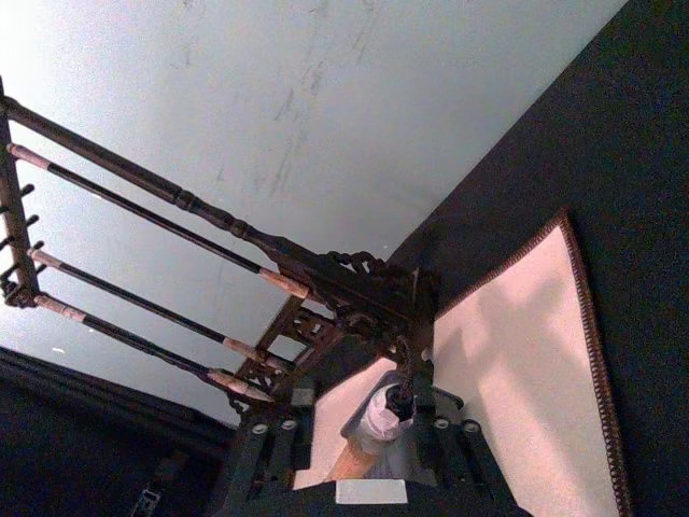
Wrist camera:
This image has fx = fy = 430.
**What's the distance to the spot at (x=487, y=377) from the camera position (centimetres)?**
The camera sees the spot at (x=487, y=377) at a depth of 23.8 centimetres.

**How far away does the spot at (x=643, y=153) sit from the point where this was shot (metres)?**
The range from the camera to the spot at (x=643, y=153) is 0.208 metres.

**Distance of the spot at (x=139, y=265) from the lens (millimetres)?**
The range from the camera to the spot at (x=139, y=265) is 651 millimetres.

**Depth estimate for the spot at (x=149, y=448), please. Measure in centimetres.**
Relative to the camera, the spot at (x=149, y=448) sits at a depth of 103.6 centimetres.

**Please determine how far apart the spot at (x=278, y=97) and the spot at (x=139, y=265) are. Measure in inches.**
The vector from the spot at (x=278, y=97) to the spot at (x=139, y=265) has a length of 15.5 inches.

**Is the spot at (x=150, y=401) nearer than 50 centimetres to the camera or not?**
No

